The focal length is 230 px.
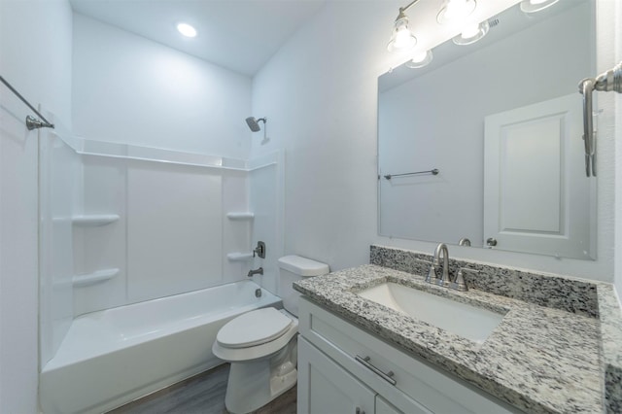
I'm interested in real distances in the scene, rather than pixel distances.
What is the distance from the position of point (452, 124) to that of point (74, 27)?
8.94 feet

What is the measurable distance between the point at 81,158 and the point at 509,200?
107 inches

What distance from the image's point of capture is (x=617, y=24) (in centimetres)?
59

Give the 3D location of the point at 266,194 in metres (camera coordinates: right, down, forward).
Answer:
(-0.44, -0.12, 2.25)

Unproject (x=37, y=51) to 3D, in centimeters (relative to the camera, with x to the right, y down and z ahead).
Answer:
(-137, -78, 113)

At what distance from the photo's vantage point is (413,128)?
3.73ft

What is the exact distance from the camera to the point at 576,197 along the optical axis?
28.0 inches

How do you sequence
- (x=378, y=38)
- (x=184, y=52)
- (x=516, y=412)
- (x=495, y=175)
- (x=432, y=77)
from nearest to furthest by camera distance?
(x=516, y=412)
(x=495, y=175)
(x=432, y=77)
(x=378, y=38)
(x=184, y=52)

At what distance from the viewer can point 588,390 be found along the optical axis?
393mm

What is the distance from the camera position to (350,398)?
0.74 m

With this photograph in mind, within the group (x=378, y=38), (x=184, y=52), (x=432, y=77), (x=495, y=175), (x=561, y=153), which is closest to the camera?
(x=561, y=153)

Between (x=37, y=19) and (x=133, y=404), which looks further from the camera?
(x=133, y=404)

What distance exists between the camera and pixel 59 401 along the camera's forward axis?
47.0 inches

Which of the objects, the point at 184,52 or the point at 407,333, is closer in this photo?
the point at 407,333

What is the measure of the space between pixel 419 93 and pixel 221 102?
80.6 inches

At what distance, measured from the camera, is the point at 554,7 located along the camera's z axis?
2.47 feet

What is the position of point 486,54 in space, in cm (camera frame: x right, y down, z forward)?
(70, -61, 90)

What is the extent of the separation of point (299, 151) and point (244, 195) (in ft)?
3.34

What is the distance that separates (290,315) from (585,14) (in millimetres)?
2025

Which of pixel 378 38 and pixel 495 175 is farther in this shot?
pixel 378 38

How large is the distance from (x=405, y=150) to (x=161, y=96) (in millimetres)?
2195

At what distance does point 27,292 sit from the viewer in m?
1.02

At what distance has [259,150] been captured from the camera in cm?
241
